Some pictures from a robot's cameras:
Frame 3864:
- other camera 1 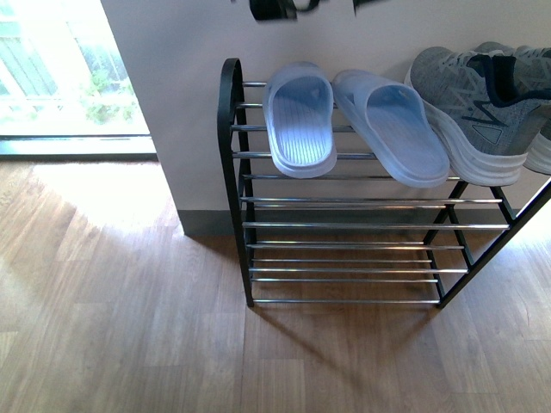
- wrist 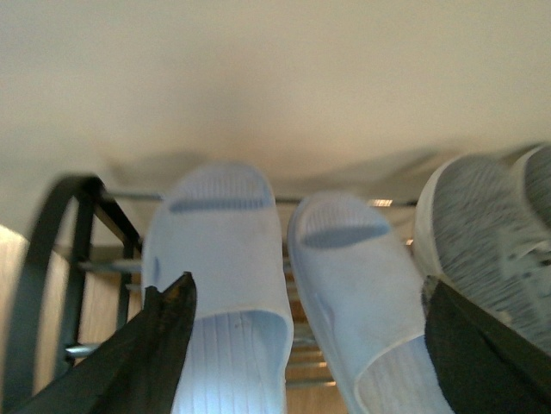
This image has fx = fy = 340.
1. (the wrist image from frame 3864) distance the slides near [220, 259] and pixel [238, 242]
1.8 centimetres
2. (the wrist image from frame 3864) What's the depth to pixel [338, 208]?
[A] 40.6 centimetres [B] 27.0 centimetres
[B] 27.0 centimetres
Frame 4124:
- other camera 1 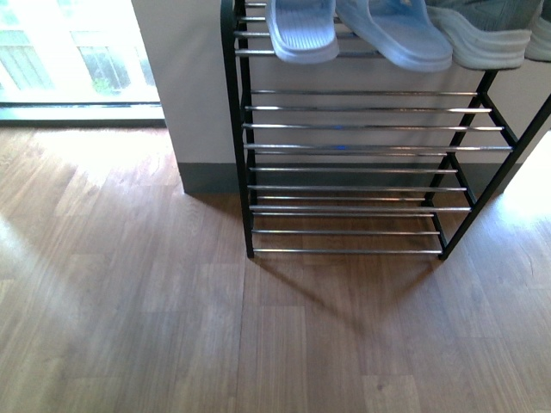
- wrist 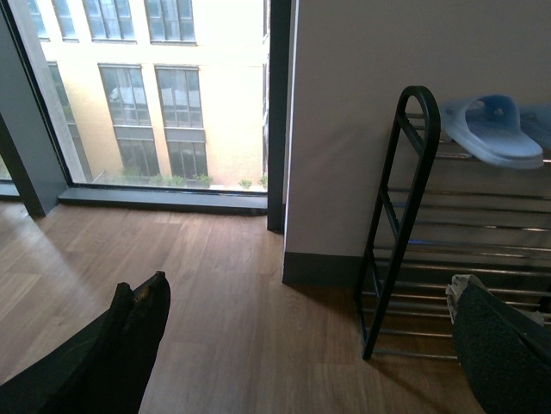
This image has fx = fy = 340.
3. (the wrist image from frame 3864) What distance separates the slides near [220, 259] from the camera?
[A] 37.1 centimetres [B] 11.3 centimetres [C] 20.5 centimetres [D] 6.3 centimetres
[C] 20.5 centimetres
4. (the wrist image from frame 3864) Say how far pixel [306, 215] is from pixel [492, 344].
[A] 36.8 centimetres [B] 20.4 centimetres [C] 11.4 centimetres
[B] 20.4 centimetres
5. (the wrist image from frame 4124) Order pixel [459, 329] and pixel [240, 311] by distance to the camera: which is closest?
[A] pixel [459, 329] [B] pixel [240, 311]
[A] pixel [459, 329]
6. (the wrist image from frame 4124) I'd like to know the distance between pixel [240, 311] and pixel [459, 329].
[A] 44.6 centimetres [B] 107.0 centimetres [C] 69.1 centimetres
[C] 69.1 centimetres
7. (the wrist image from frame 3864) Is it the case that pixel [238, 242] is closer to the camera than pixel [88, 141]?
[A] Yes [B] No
[A] Yes
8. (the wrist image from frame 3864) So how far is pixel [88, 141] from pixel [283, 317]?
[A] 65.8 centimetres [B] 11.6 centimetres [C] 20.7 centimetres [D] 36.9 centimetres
[C] 20.7 centimetres
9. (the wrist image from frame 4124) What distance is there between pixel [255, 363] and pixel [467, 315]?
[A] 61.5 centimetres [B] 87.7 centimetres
[A] 61.5 centimetres
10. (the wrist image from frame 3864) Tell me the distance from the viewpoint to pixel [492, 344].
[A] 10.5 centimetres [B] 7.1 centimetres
[B] 7.1 centimetres
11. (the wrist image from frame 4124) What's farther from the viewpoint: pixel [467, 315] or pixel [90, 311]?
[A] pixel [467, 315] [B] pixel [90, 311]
[B] pixel [90, 311]
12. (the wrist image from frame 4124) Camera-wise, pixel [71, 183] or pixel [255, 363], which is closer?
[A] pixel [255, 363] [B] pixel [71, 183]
[A] pixel [255, 363]
